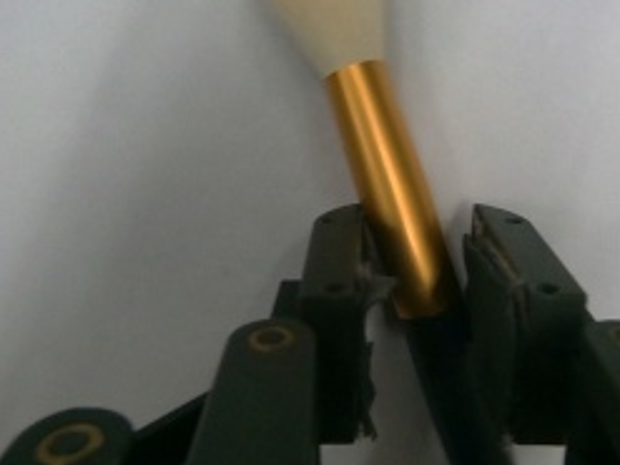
Looking through the camera, the gold ferrule is about 9 centimeters away.
The breadth of the gold ferrule is about 1 centimeter.
Based on the photo, the length of the gold ferrule is estimated at 4 centimeters.
